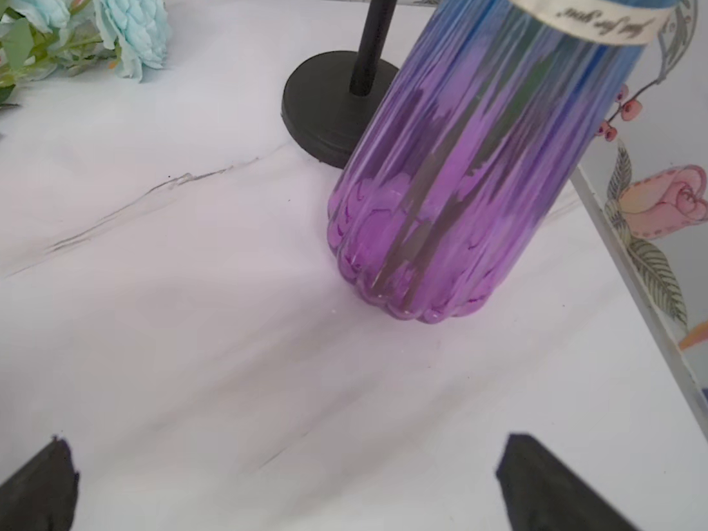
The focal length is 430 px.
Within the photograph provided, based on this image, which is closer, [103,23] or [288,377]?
[288,377]

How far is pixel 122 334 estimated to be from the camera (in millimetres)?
218

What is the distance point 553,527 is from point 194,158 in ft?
0.873

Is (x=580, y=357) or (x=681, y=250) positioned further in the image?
(x=681, y=250)

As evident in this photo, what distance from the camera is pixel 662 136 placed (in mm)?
371

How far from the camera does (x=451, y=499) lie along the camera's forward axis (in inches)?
8.90

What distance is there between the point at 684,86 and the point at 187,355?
0.395 m

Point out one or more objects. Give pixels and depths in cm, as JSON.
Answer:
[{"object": "blue-purple vase", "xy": [485, 155], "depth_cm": 18.2}]

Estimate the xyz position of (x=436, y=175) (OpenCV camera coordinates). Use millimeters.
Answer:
(35, -39, 199)

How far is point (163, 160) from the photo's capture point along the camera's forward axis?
0.274 meters

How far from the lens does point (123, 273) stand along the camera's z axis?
232 mm

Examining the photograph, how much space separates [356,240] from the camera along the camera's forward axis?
0.244 meters

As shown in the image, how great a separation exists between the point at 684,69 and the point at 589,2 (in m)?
0.293

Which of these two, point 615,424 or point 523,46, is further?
point 615,424

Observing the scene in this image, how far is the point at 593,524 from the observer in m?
0.081

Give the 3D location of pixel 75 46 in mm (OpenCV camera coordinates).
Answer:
(-200, -147, 272)

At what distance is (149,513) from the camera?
0.188 meters

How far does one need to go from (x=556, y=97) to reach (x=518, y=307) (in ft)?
0.510
